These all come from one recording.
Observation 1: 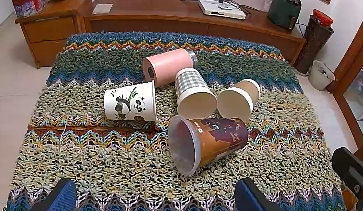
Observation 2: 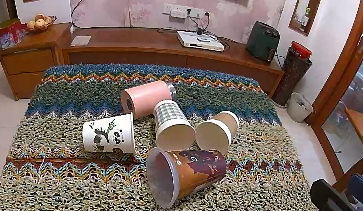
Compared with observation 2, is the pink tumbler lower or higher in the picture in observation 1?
higher

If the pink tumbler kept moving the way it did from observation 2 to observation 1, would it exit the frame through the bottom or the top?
the top

